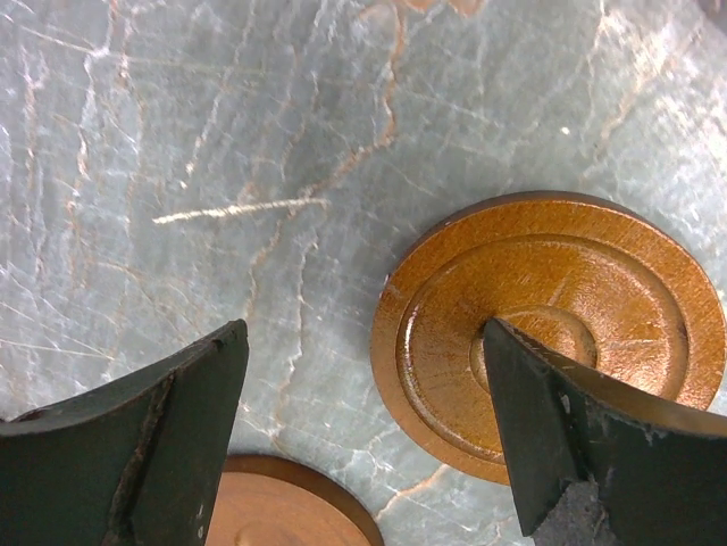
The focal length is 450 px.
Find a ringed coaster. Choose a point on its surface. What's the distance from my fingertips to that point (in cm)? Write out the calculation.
Where the fingertips would meet: at (364, 333), depth ≈ 14.9 cm
Ringed coaster: at (566, 266), depth ≈ 13.2 cm
Ahead = object depth - fingertip depth = 13.2 - 14.9 = -1.7 cm
Right of the fingertips ≈ 6.1 cm
Down from the fingertips ≈ -2.2 cm
Total distance = sqrt(ahead^2 + right^2 + down^2) = sqrt((-1.7)^2 + 6.1^2 + (-2.2)^2) = 6.7 cm
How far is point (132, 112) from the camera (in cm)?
15.1
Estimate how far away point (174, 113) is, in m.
0.148
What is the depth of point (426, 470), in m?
0.187
